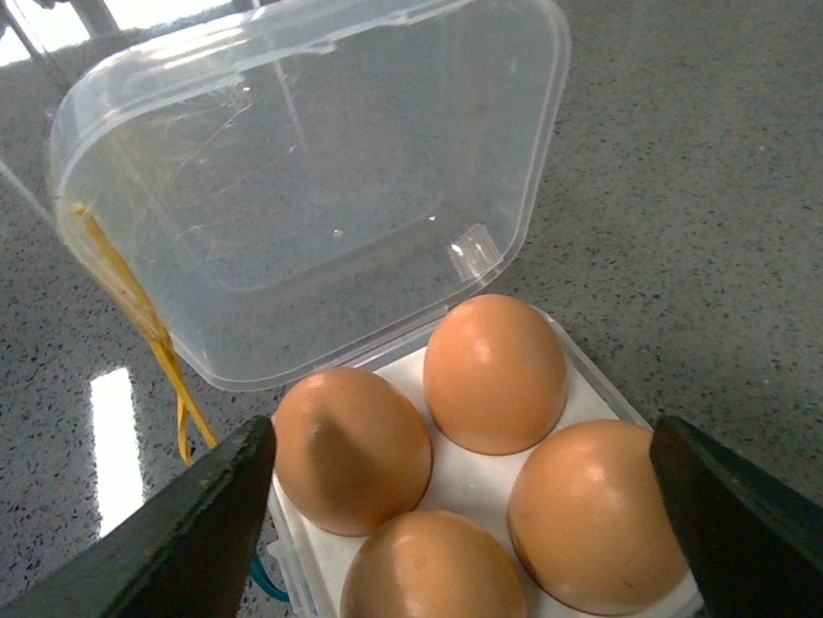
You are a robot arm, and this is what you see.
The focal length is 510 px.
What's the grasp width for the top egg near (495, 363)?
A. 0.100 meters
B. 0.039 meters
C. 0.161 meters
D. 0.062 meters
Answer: B
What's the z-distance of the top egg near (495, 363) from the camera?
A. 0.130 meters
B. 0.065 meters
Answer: A
